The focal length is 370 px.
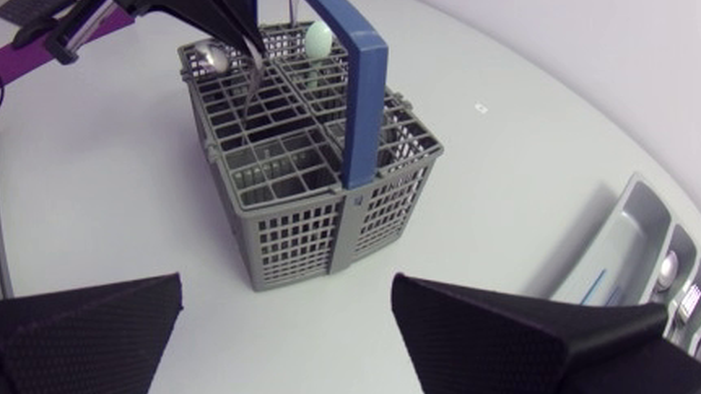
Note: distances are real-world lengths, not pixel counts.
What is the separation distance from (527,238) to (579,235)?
85 millimetres

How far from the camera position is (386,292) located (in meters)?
0.312

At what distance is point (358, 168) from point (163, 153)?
0.896 feet

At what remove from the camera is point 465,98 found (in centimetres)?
52.0

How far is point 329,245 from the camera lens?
0.268 metres

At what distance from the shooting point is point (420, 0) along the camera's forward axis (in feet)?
2.559

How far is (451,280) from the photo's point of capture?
327 millimetres

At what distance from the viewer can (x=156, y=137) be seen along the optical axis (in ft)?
1.282

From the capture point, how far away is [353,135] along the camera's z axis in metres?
0.191

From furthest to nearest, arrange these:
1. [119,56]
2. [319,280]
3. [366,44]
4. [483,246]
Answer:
[119,56] > [483,246] > [319,280] > [366,44]

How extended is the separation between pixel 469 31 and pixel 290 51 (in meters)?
0.523

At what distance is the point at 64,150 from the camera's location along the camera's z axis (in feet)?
1.178

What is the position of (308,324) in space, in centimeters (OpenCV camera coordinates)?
(-3.2, 10.3, 28.4)

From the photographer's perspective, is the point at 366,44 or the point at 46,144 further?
the point at 46,144

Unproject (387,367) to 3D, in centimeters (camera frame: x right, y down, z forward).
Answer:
(3.3, 13.3, 27.0)

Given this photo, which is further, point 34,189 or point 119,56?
point 119,56

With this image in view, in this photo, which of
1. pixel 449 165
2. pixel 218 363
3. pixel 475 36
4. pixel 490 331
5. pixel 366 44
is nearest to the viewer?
pixel 490 331

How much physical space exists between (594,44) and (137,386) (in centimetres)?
77.2

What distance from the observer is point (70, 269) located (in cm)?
27.0

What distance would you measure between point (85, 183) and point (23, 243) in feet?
0.334

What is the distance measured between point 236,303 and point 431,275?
0.174m

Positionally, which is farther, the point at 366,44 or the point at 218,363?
the point at 218,363

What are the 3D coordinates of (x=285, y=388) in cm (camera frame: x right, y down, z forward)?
(-4.4, 14.4, 24.9)
